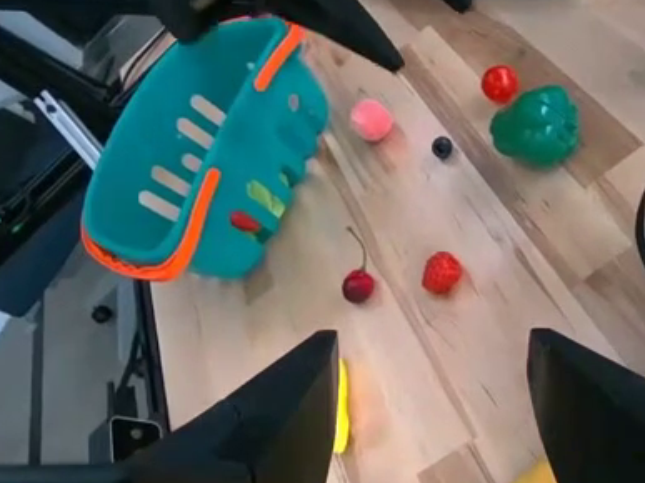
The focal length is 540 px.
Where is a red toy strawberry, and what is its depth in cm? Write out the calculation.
Position in the image: (442, 273)
Edges: (425, 288), (456, 258)
Size in pixels = √((456 − 425)² + (288 − 258)²) = 43 px
Actual size ≈ 2.8 cm
Distance from the camera = focal length × actual size / size in pixels = 540 × 2.8 / 43 = 35.2 cm
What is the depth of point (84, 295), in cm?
229.9
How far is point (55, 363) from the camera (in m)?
2.230
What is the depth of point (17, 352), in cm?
244.2
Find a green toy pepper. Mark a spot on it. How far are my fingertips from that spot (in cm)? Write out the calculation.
Where the fingertips would meet: at (439, 351), depth ≈ 10.9 cm
Green toy pepper: at (535, 124), depth ≈ 32.5 cm
Forward = object depth − fingertip depth = 32.5 − 10.9 = 21.6 cm
Right of the fingertips ≈ 7.9 cm
Down from the fingertips ≈ -10.0 cm
Total distance = √(forward² + right² + down²) = √(21.6² + 7.9² + (-10.0)²) = 25.1 cm
